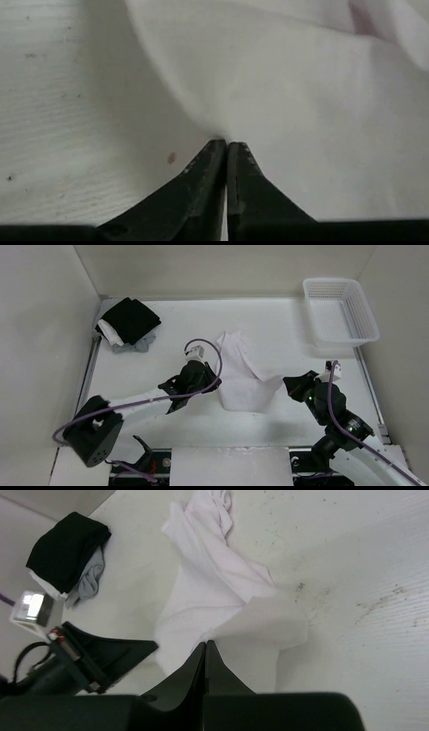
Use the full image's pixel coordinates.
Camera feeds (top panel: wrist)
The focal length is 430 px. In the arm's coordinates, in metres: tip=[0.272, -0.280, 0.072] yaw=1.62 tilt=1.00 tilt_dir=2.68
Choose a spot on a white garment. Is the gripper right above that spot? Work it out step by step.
White garment: pixel (356, 86)
Spot straight below the gripper: (144, 133)
Error right in the picture: about 0.135 m
Error up in the picture: about 0.019 m
Picture right, in the arm's axes = (cos(yaw), sin(yaw)) = (cos(1.62), sin(1.62)) = (-0.049, 0.999)
Picture up, in the arm's axes = (-sin(yaw), cos(yaw)) = (-0.999, -0.049)
Move = error right * picture right + error up * picture up = 0.135 * (-0.049, 0.999) + 0.019 * (-0.999, -0.049) = (-0.026, 0.134) m
New position = tip + move = (0.272, -0.280) + (-0.026, 0.134) = (0.246, -0.146) m
Distance to move = sqrt((-0.026)^2 + 0.134^2) = 0.136 m
Lined up (within 0.02 m)? 0.136 >= 0.02, so no
